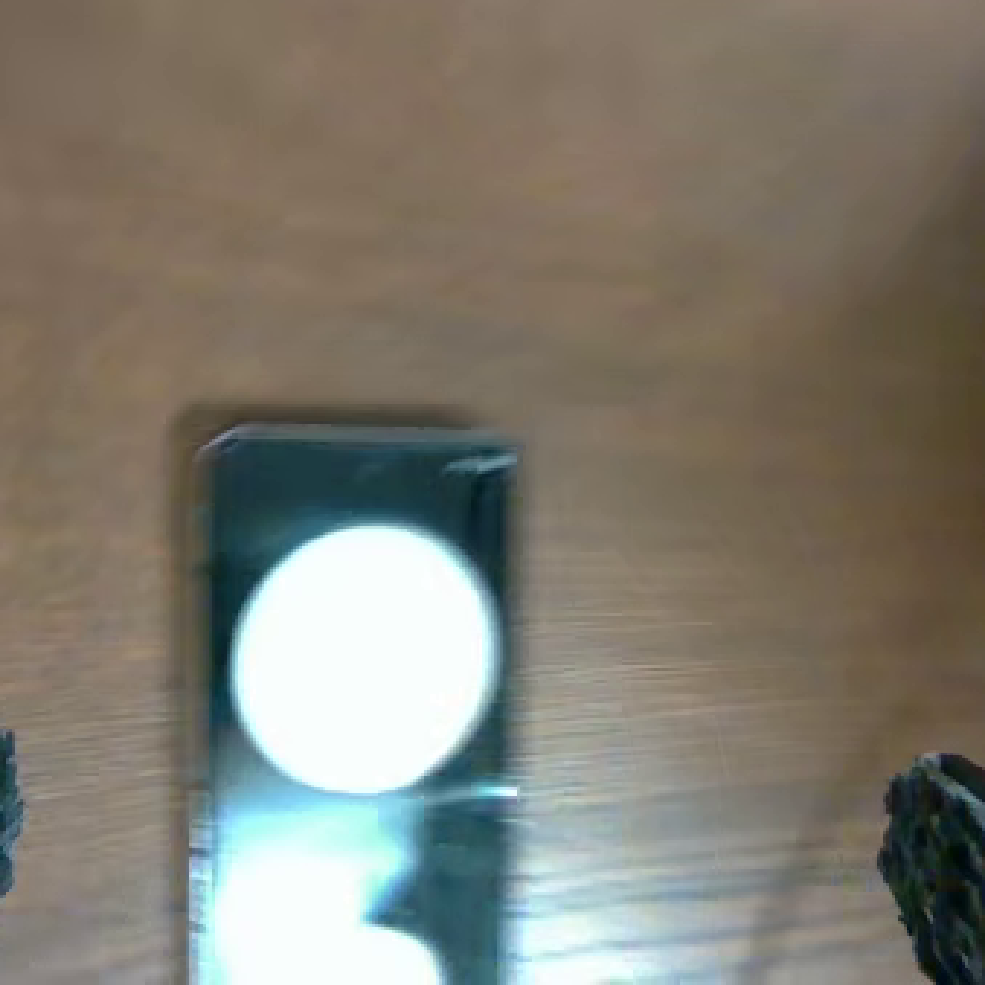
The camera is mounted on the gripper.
how far ahead of the gripper tips is the phone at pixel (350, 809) along its axis
Give it in cm. A rough figure will do. Use a full sentence. The forward offset of the phone from the gripper's fingertips along the tool axis is 7 centimetres.
Camera view: the phone left or right of the gripper? Use a full sentence. In this image, the phone sits on the gripper's left.
Based on the wrist camera, what up or down move of the end effector aligns it with the phone in cm? A rough figure will do. Use a full sentence. In end-effector coordinates, the vertical delta from the gripper's pointing axis to the phone is 8 centimetres down.
